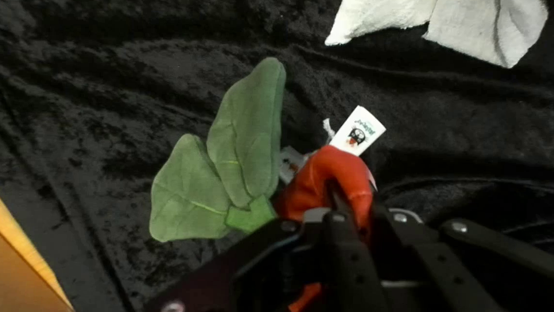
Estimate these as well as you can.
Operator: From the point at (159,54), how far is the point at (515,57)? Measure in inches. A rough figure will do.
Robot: I'd say 10 in.
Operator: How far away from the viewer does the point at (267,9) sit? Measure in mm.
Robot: Around 268 mm.
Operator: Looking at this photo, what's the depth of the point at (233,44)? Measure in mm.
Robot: 277 mm or so.
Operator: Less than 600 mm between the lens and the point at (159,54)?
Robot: yes
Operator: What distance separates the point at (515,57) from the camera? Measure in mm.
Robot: Its depth is about 241 mm.
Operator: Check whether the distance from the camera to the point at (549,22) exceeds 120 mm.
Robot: yes
